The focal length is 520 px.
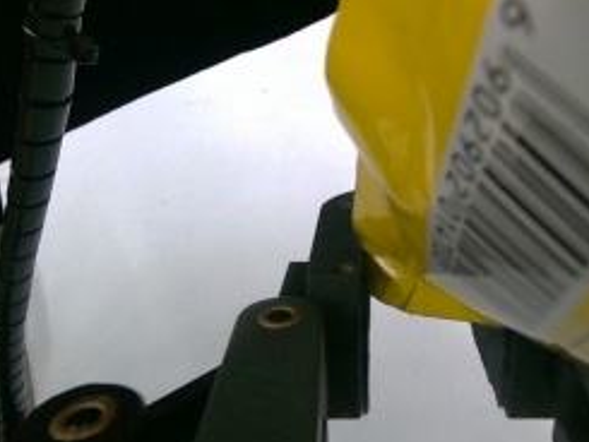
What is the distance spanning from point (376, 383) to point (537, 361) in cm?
13.9

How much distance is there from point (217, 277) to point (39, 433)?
205 mm

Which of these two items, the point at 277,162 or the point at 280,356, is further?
the point at 277,162

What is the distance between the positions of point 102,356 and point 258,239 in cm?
8.8

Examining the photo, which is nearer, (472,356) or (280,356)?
(280,356)

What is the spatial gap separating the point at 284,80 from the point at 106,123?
122 millimetres

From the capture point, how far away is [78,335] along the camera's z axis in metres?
0.267

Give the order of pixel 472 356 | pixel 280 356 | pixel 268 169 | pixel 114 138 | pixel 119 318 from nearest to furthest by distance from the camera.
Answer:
pixel 280 356 → pixel 472 356 → pixel 119 318 → pixel 268 169 → pixel 114 138

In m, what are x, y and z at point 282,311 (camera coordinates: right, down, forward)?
(-0.001, 0.013, 0.077)

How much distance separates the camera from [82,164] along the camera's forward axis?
35.0 cm

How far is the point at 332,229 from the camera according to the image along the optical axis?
9.6cm

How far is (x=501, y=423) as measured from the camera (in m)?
0.185

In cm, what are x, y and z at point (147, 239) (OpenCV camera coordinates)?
(-7.7, 0.9, 29.4)

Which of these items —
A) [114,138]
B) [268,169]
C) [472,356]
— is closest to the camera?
[472,356]

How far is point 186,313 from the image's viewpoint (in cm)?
25.7

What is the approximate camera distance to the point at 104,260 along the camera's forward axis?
0.961 ft

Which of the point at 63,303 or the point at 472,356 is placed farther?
the point at 63,303

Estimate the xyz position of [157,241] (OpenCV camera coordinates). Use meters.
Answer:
(-0.071, 0.011, 0.291)

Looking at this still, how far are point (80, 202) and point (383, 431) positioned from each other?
8.79 inches

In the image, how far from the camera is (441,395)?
0.652ft

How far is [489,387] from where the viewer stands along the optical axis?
195 millimetres

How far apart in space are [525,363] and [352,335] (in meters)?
0.028

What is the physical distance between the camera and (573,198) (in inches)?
1.71
